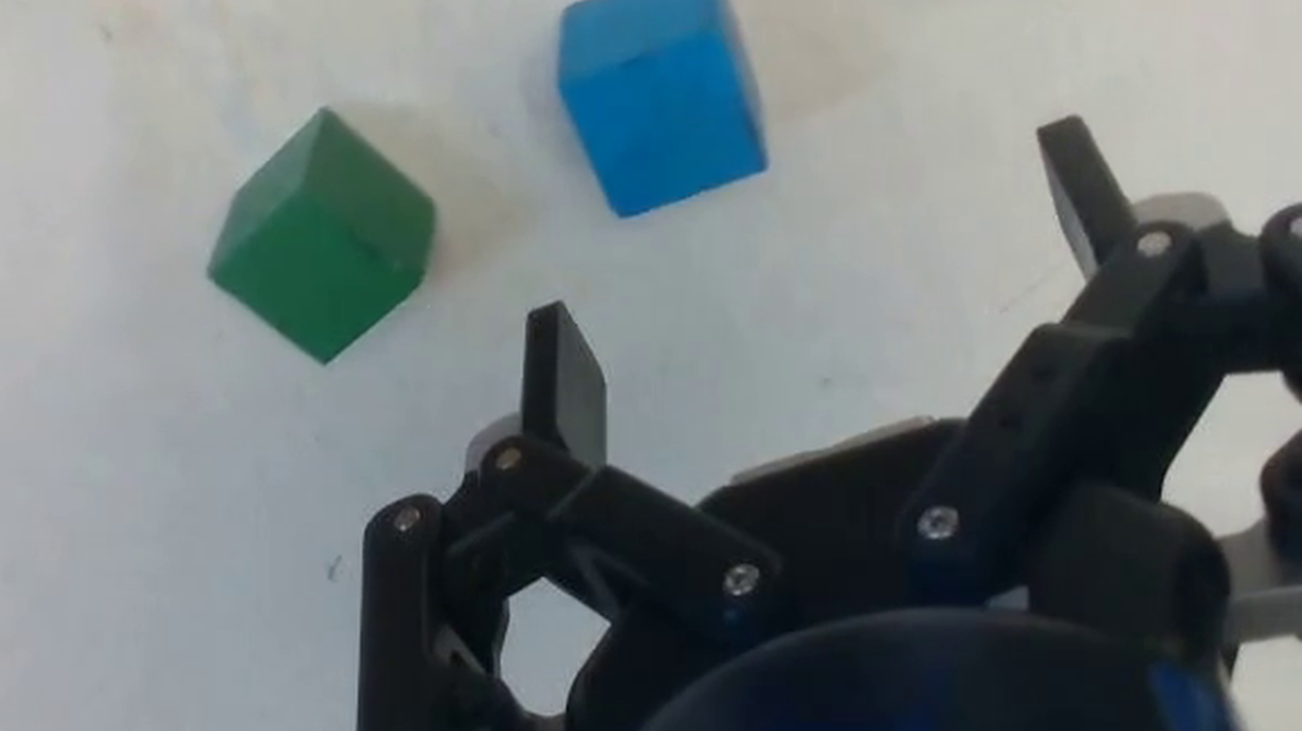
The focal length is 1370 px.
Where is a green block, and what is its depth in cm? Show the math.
Pixel: (322, 250)
Opposite edges: (261, 315), (390, 166)
Apparent size = sqrt((390 - 261)**2 + (315 - 166)**2) = 197 px
Real size ~ 6.6 cm
Depth = focal length * real size / apparent size = 1370 * 6.6 / 197 = 45.9 cm
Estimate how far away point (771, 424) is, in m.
0.54
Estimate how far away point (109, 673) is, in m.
0.64
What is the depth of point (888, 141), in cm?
45.6
